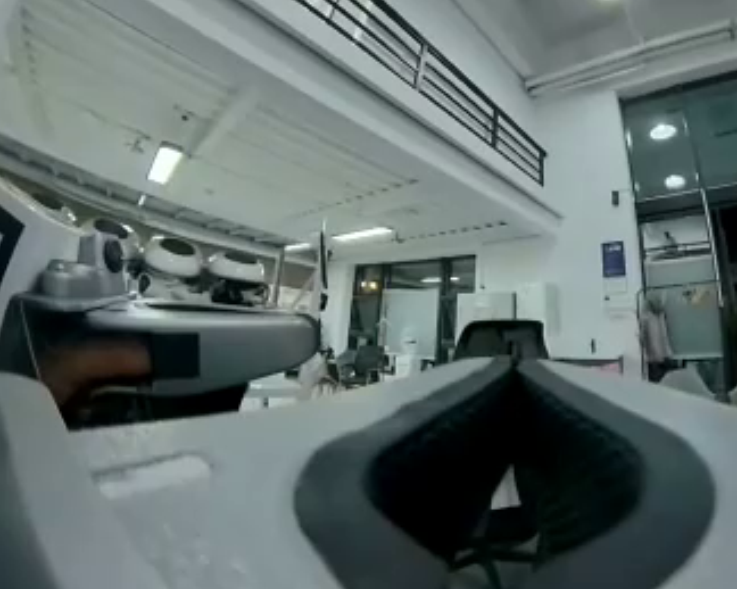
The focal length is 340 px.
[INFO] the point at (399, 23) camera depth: 8.6 feet
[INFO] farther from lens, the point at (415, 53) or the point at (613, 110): the point at (613, 110)
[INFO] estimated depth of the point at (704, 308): 9.4 feet
